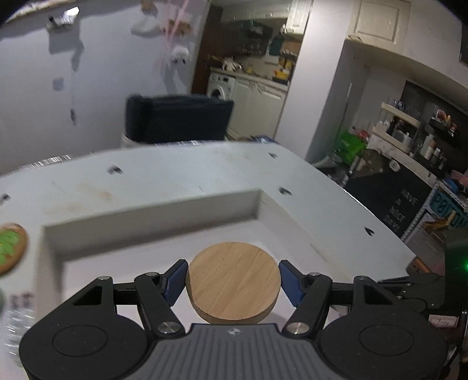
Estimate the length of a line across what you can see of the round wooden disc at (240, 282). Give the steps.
Physical size ≈ 5.5 cm
Endpoints: (185, 282), (280, 282)
Size in pixels = 280 - 185 = 95 px
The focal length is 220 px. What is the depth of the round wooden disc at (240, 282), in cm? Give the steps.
Depth = focal length * physical size / size in pixels = 220 * 5.5 / 95 = 12.7 cm
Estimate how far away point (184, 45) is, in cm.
78.7
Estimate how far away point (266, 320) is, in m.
0.216
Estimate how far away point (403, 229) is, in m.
1.159
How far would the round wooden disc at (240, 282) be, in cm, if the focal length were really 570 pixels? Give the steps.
Depth = focal length * physical size / size in pixels = 570 * 5.5 / 95 = 33.0 cm
